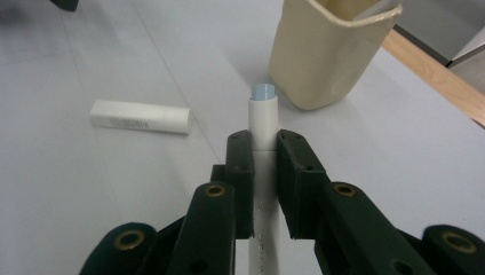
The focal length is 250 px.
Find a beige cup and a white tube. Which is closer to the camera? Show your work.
Beige cup: pixel (327, 44), depth ≈ 19.8 cm
White tube: pixel (113, 114), depth ≈ 22.1 cm
Depths: 19.8 < 22.1
Closer to the camera: beige cup
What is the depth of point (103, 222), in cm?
18.8
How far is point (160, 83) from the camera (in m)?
0.278
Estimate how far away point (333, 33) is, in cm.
19.0
